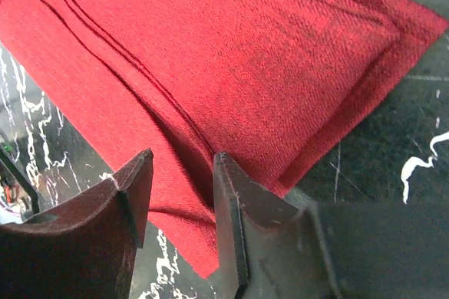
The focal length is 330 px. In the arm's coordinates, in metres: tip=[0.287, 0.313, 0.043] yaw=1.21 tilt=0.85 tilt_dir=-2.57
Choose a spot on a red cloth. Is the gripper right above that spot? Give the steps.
Red cloth: at (207, 42)
Spot straight below the gripper: (208, 142)
Gap right in the image ≈ -0.003 m
Gap up in the image ≈ 0.048 m
Image right, in the arm's axes = (cos(yaw), sin(yaw)) = (cos(1.21), sin(1.21)) = (0.353, 0.936)
Image up, in the arm's axes = (-sin(yaw), cos(yaw)) = (-0.936, 0.353)
Move = gap right × image right + gap up × image up = -0.003 × (0.353, 0.936) + 0.048 × (-0.936, 0.353) = (-0.046, 0.014) m
New position = tip + move = (0.287, 0.313) + (-0.046, 0.014) = (0.241, 0.327) m
Distance to move = √((-0.046)² + 0.014²) = 0.048 m
Lined up (within 0.02 m)? 0.048 ≥ 0.02, so no
